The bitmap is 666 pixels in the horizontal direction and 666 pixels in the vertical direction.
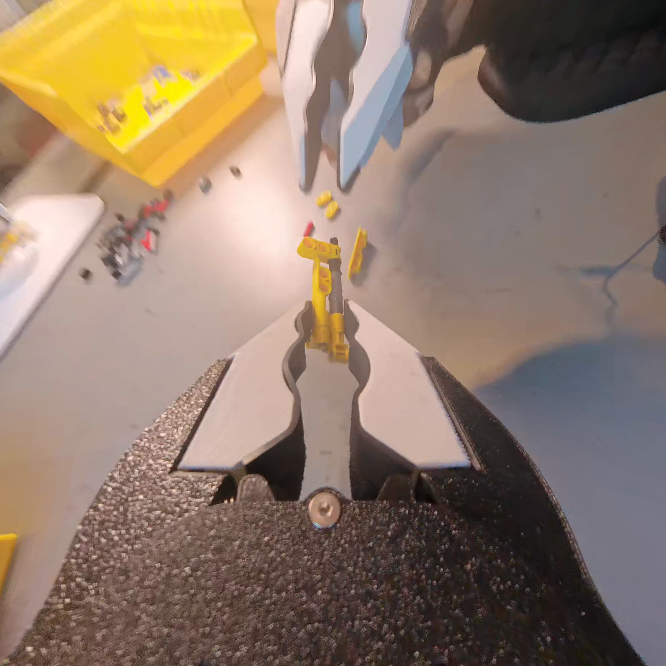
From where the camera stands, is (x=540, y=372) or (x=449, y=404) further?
(x=540, y=372)

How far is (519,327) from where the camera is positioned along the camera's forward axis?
6.66 inches

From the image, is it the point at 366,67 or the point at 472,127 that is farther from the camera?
the point at 472,127

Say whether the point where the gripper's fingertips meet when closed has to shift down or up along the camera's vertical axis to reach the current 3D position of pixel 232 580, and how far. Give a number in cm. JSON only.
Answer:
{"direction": "down", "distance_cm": 5.3}

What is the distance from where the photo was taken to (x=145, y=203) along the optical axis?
1.026 ft

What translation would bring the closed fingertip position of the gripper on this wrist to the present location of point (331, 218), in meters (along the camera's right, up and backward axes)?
(-0.001, 0.085, -0.089)

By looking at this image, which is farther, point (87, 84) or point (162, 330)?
point (87, 84)

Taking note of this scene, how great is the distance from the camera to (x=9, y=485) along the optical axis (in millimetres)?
200

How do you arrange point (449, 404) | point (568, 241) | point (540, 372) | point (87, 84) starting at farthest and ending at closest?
point (87, 84) → point (568, 241) → point (540, 372) → point (449, 404)

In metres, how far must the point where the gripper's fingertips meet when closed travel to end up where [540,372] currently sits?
0.122

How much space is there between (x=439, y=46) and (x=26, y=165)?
8.694 feet

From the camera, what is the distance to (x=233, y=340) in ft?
0.692

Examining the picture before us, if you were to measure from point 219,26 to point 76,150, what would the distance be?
0.898ft

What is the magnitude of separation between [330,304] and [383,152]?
20.2 cm

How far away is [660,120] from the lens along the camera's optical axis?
8.11 inches

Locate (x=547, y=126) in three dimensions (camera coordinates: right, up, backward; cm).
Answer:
(17.6, 16.9, -22.8)

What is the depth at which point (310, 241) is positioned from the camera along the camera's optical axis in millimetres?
143

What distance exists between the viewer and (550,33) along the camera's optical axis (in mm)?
224

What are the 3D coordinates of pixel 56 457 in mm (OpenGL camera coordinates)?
(-200, -90, -201)

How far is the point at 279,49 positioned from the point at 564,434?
0.836 feet

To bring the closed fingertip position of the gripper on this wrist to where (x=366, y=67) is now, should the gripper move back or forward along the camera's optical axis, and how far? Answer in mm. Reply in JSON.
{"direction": "back", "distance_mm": 22}

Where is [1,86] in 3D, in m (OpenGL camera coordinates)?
(-1.469, 1.092, -1.238)

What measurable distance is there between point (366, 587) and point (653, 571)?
6.31 inches

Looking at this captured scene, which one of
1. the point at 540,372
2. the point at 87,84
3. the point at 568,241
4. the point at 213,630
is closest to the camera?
the point at 213,630

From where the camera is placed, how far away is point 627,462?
0.436 feet

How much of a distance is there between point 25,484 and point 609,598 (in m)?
0.342

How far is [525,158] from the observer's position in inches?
8.69
